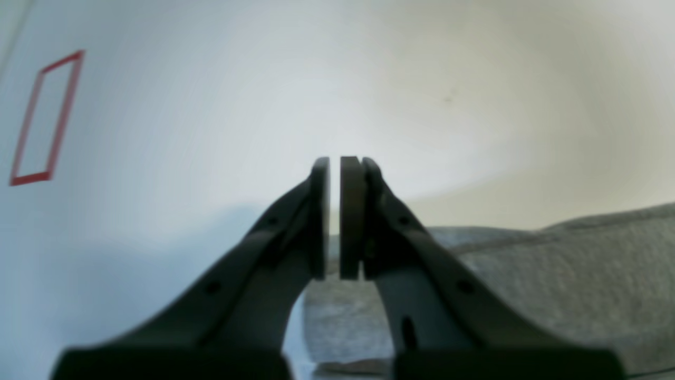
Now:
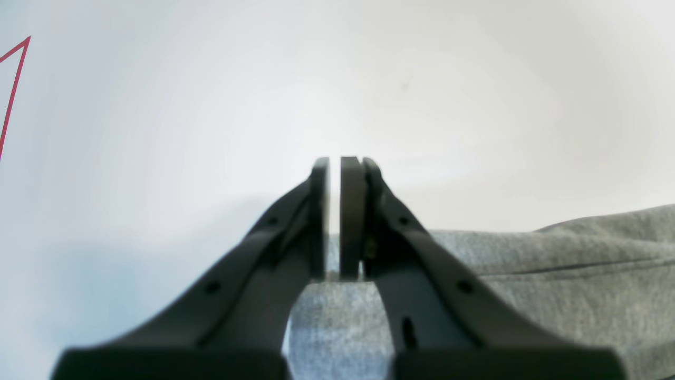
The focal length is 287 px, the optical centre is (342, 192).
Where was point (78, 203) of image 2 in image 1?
[136, 205]
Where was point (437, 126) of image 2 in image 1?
[479, 133]
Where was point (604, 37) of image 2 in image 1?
[647, 44]
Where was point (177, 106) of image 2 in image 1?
[227, 116]
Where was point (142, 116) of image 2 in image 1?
[194, 125]
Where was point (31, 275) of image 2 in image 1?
[93, 271]
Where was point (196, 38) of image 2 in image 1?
[244, 52]
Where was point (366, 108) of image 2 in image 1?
[408, 116]
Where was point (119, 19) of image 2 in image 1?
[172, 37]
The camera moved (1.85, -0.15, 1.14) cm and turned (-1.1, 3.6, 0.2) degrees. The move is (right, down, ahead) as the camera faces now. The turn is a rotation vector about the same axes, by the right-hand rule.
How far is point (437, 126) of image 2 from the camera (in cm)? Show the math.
In image 1: (479, 133)
Lens distortion: small
With the camera's turn undone = (479, 133) rotated by (1.1, -3.6, -0.2) degrees = (458, 128)
Parallax in x = 458 - 437 = 21 px
Pixels from centre = 458 - 342 = 116 px
Depth = (focal length * move right - pixels from centre * move ahead) / parallax = (287 * 1.85 - 116 * 1.14) / 21 = (530.95 - 132.24) / 21 = 398.71 / 21 = 19.0 cm
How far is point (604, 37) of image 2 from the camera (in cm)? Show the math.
In image 1: (647, 44)
Lens distortion: too large to triangulate
Estimated depth ~ 17.2 cm
